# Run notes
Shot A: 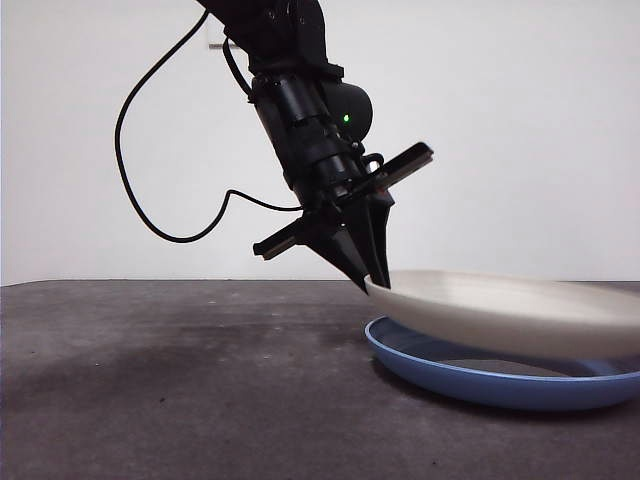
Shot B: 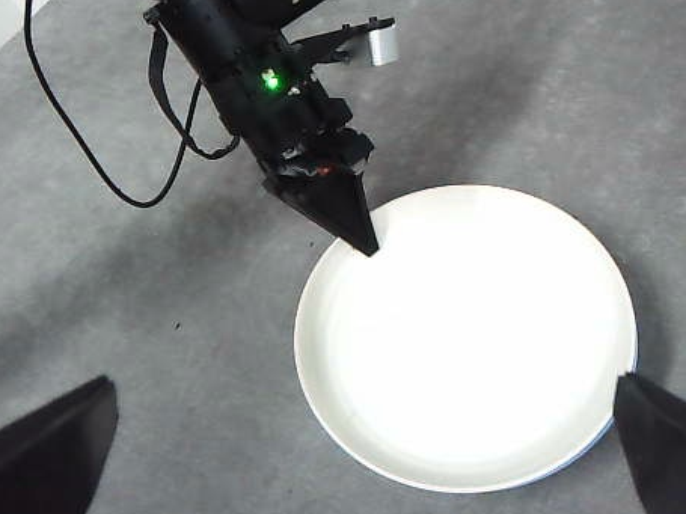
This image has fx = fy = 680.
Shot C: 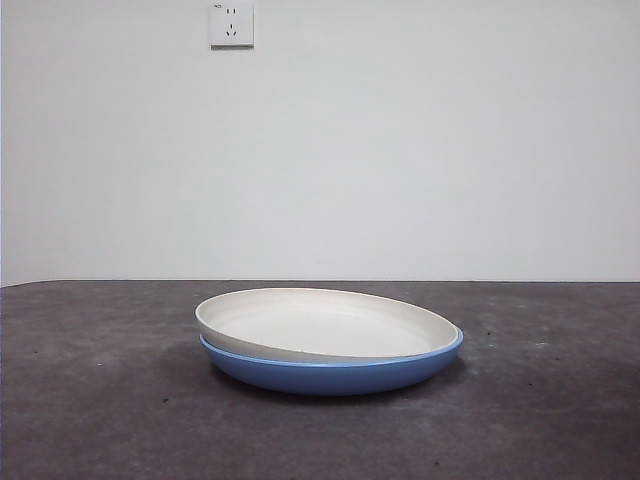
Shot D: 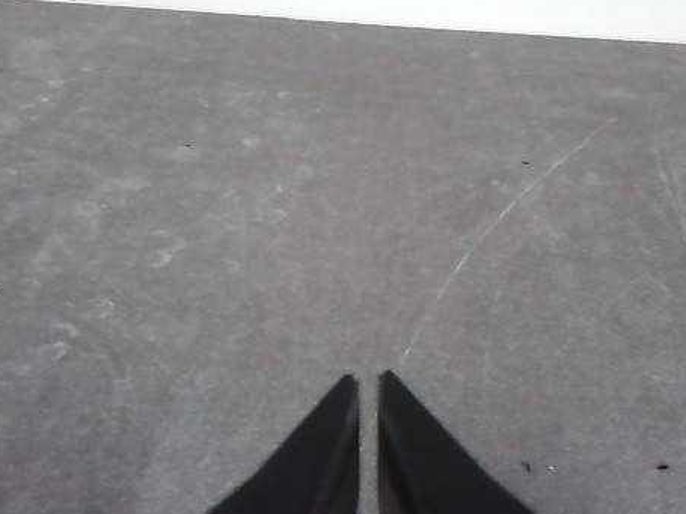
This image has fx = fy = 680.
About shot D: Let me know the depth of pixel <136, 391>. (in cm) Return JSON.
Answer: {"estimate_cm": 27.5}
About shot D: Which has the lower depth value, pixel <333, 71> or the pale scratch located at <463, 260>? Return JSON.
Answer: {"estimate": "pale scratch located at <463, 260>"}
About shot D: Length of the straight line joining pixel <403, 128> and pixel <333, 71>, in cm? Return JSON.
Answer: {"estimate_cm": 11.9}
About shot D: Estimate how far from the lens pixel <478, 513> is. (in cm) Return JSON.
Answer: {"estimate_cm": 7.8}
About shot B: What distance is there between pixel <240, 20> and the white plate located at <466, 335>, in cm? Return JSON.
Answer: {"estimate_cm": 24.4}
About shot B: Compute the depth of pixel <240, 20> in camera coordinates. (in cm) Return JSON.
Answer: {"estimate_cm": 36.7}
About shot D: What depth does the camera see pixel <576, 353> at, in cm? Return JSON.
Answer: {"estimate_cm": 30.9}
